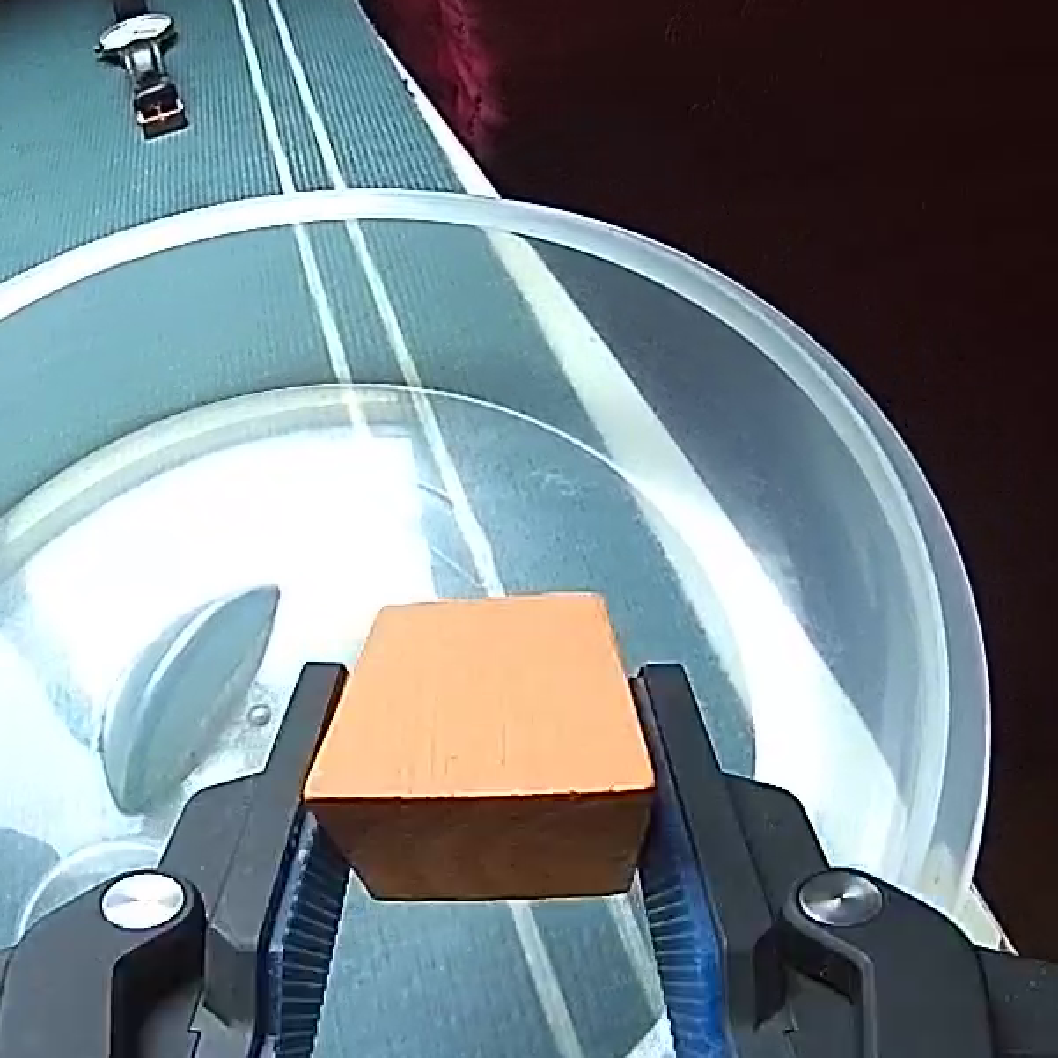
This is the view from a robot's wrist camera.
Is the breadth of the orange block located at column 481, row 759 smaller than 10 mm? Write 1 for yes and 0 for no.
0

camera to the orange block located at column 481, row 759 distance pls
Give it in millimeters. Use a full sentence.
In this image, the depth of the orange block located at column 481, row 759 is roughly 95 mm.

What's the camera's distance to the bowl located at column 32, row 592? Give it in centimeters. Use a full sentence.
The depth of the bowl located at column 32, row 592 is 20.8 cm.

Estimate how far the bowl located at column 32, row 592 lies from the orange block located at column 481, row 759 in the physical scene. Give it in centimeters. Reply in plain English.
Straight-line distance, the orange block located at column 481, row 759 to the bowl located at column 32, row 592: 14.8 cm.

